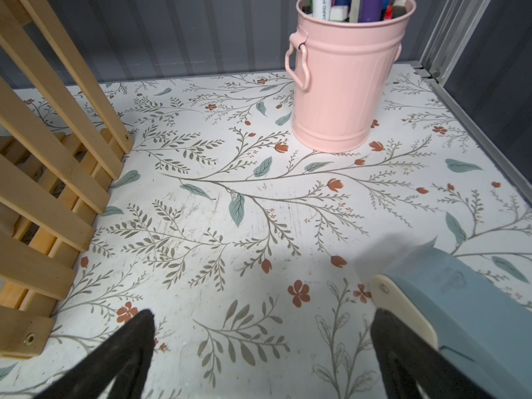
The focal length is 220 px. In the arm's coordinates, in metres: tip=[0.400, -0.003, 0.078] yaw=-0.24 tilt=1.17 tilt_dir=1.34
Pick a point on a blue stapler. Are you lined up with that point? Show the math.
Blue stapler: pixel (479, 333)
Going straight down, the gripper lands at: (273, 351)
Error right in the image ~ 0.102 m
Error up in the image ~ 0.001 m
Image right, in the arm's axes = (cos(yaw), sin(yaw)) = (cos(-0.24), sin(-0.24)) = (0.971, -0.238)
Image up, in the arm's axes = (-sin(yaw), cos(yaw)) = (0.238, 0.971)
Move = error right * image right + error up * image up = 0.102 * (0.971, -0.238) + 0.001 * (0.238, 0.971) = (0.099, -0.023) m
New position = tip + move = (0.400, -0.003) + (0.099, -0.023) = (0.499, -0.026) m
Length of the move = sqrt(0.099**2 + (-0.023)**2) = 0.102 m
Lined up (within 0.02 m)? 0.102 >= 0.02, so no
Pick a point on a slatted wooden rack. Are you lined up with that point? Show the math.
Slatted wooden rack: pixel (7, 327)
Going straight down, the gripper lands at: (273, 351)
Error right in the image ~ -0.164 m
Error up in the image ~ 0.008 m
Image right, in the arm's axes = (cos(yaw), sin(yaw)) = (cos(-0.24), sin(-0.24)) = (0.971, -0.238)
Image up, in the arm's axes = (-sin(yaw), cos(yaw)) = (0.238, 0.971)
Move = error right * image right + error up * image up = -0.164 * (0.971, -0.238) + 0.008 * (0.238, 0.971) = (-0.157, 0.047) m
New position = tip + move = (0.400, -0.003) + (-0.157, 0.047) = (0.243, 0.044) m
Length of the move = sqrt((-0.157)**2 + 0.047**2) = 0.164 m
Lined up (within 0.02 m)? 0.164 >= 0.02, so no
